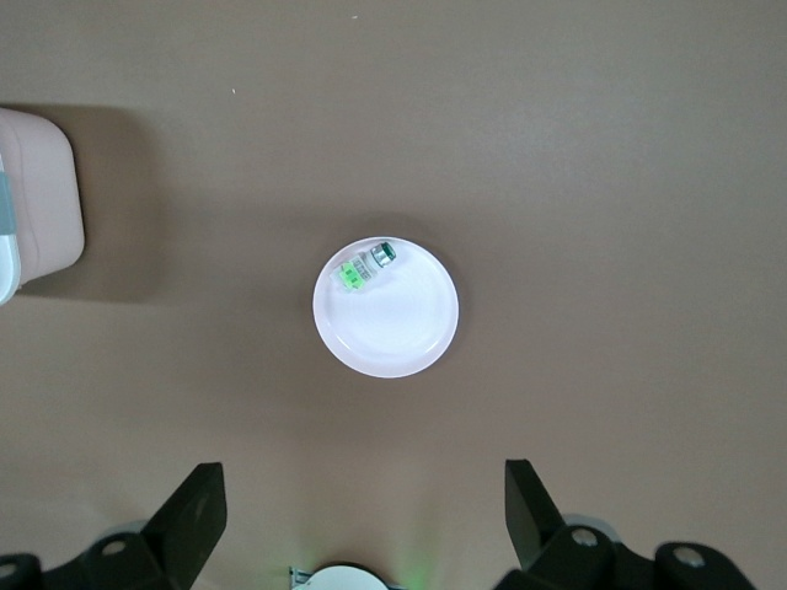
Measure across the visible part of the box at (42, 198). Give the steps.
Actual size ≈ 19.4 cm
Opposite edges: (42, 117), (42, 275)
Size in the image = 275 − 117 = 158 px
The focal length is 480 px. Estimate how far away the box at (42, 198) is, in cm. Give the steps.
Distance from the camera = focal length × actual size ÷ size in the image = 480 × 19.4 ÷ 158 = 58.9 cm
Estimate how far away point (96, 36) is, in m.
0.57
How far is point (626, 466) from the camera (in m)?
0.63
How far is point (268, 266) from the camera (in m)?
0.62
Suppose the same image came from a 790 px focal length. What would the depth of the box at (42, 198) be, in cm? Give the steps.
Distance from the camera = focal length × actual size ÷ size in the image = 790 × 19.4 ÷ 158 = 97.0 cm
